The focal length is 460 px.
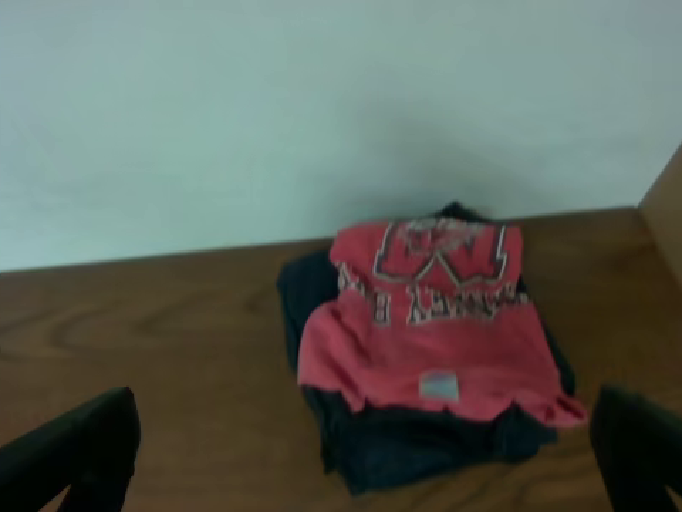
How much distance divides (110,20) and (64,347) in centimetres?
39.4

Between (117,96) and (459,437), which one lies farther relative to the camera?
(117,96)

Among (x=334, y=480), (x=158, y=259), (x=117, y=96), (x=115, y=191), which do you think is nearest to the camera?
(x=117, y=96)

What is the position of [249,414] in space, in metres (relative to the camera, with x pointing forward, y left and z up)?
(0.518, 0.101, -0.176)

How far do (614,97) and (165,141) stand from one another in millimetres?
480

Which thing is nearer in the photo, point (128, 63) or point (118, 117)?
point (128, 63)

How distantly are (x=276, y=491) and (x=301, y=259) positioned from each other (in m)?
0.241

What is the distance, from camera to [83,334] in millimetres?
587

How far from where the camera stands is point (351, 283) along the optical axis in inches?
18.26

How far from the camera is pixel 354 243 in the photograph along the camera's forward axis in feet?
1.606

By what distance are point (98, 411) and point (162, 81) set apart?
410 millimetres

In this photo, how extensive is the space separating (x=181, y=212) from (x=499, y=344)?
399mm

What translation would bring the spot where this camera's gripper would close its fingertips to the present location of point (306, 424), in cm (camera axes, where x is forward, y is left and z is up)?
(41.3, 4.1, -15.0)

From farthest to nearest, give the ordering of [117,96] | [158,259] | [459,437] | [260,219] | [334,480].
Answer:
[158,259] > [260,219] > [334,480] > [117,96] > [459,437]

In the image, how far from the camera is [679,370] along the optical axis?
51.0 cm

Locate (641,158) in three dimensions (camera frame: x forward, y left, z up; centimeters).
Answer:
(56.3, -38.1, 12.3)

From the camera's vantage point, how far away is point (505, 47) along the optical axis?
0.426 meters

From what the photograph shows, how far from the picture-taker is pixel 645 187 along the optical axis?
0.611 metres

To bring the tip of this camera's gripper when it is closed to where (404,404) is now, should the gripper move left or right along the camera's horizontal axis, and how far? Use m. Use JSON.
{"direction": "right", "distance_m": 0.054}

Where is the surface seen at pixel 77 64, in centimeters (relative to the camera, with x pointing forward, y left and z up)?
(40.8, 22.9, 16.7)

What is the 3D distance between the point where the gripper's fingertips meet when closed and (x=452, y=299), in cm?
37.3

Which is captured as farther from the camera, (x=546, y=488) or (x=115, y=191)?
(x=115, y=191)

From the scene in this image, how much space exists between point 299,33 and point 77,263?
45.7cm

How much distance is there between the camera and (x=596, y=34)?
0.421m

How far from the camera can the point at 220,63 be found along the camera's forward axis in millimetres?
417

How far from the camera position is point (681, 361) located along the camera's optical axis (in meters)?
0.515

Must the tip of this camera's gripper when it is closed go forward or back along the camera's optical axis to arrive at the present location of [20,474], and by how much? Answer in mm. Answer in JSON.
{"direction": "back", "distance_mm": 29}
